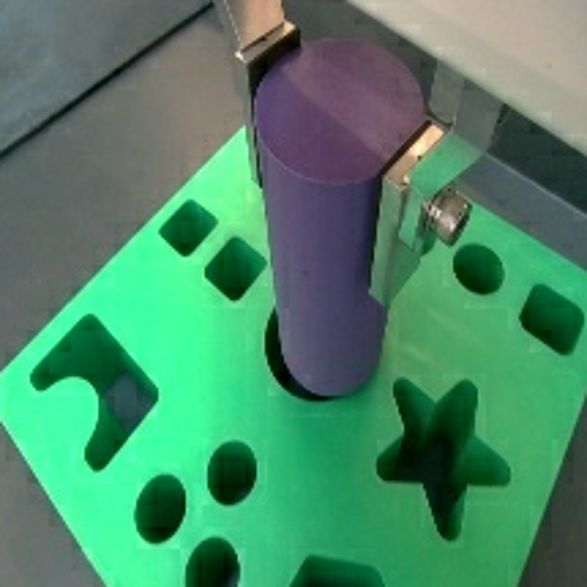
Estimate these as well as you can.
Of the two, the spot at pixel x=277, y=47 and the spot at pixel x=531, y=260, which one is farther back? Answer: It's the spot at pixel x=531, y=260.
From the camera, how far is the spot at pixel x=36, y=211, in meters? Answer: Roughly 0.343 meters from the viewpoint.
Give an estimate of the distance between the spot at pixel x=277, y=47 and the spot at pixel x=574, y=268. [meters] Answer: That's roughly 0.183 meters.
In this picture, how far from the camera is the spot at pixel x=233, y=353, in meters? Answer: Maybe 0.212 meters.
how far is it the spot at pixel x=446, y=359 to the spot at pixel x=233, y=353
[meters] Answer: Just about 0.104 meters.
